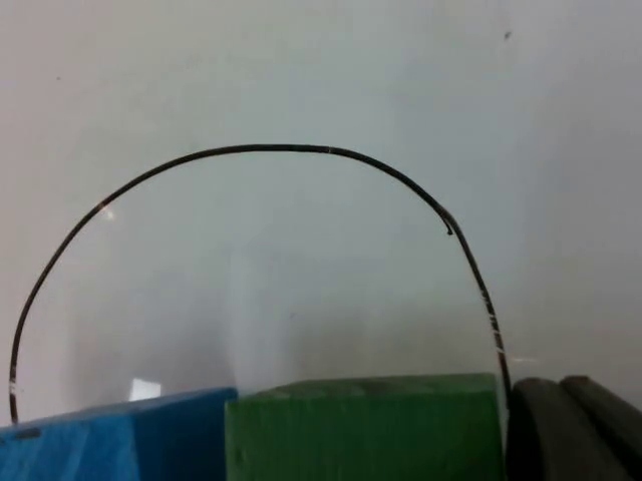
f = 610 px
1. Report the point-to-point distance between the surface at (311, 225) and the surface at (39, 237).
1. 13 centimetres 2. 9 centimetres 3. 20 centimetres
2. 9 centimetres
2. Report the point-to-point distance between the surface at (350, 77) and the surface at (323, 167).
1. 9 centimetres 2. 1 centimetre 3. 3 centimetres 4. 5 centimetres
3. 3 centimetres
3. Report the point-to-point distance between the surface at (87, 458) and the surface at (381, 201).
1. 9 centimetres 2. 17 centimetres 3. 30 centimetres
1. 9 centimetres
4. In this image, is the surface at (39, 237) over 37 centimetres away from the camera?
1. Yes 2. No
2. No
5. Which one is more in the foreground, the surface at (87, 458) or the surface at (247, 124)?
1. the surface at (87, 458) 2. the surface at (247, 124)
1. the surface at (87, 458)
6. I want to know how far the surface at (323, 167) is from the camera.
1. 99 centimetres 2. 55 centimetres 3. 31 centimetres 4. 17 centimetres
4. 17 centimetres
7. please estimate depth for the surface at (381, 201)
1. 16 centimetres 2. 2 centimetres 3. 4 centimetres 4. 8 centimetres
1. 16 centimetres
